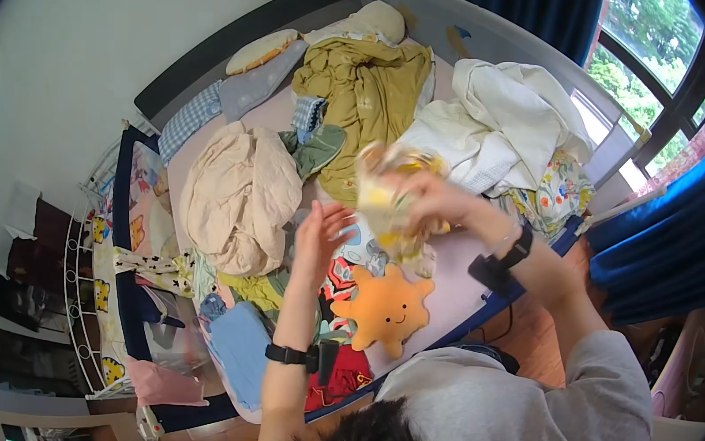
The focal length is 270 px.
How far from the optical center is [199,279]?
1044 millimetres

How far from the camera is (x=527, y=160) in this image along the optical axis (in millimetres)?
807

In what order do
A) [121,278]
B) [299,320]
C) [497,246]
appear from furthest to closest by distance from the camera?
[121,278] > [299,320] > [497,246]

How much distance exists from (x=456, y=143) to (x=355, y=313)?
0.672 meters

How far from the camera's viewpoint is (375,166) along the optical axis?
1.229 ft

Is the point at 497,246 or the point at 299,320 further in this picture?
the point at 299,320

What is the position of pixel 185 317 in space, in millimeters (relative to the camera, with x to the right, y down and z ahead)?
(-733, 420, 970)

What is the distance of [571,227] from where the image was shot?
0.778 m

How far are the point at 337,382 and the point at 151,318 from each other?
0.732m

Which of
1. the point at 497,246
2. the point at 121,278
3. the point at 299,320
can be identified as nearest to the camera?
the point at 497,246

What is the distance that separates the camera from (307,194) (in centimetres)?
117.1

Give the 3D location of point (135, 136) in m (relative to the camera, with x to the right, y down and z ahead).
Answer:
(-1.346, -0.548, 1.227)

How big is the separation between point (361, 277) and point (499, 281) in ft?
1.852

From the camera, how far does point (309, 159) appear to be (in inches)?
42.43

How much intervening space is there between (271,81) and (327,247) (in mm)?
1317

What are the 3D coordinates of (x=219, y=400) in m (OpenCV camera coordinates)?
(-0.530, 0.713, 0.807)

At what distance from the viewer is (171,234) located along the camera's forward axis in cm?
125.3

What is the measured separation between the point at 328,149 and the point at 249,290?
65.0 cm

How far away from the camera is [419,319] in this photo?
2.692ft

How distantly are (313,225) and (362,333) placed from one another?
1.908 feet

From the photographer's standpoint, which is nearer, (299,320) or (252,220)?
(299,320)

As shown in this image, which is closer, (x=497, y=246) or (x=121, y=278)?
(x=497, y=246)

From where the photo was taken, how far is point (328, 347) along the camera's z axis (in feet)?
1.212
